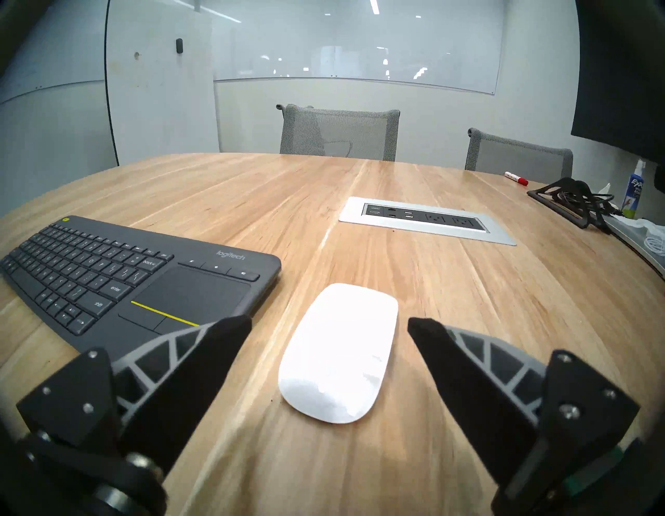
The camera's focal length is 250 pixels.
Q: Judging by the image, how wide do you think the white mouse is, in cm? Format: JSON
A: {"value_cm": 5.7}
